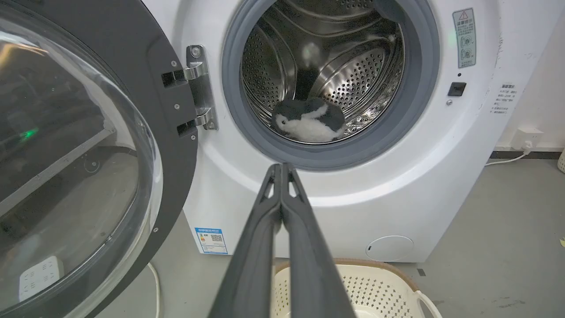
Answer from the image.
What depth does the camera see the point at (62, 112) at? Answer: The camera is separated from the point at (62, 112) by 0.194 meters.
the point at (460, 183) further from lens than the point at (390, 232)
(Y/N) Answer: N
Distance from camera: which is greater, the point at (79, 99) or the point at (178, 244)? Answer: As for the point at (79, 99) and the point at (178, 244), the farther away is the point at (178, 244).
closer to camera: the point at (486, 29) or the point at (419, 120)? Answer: In the comparison between the point at (486, 29) and the point at (419, 120), the closer to the camera is the point at (486, 29).
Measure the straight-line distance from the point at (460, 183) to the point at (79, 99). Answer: From the point at (460, 183) to the point at (79, 99) it is 0.586 meters.
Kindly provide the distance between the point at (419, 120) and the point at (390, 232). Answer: The estimated distance from the point at (390, 232) to the point at (419, 120) is 0.271 meters.
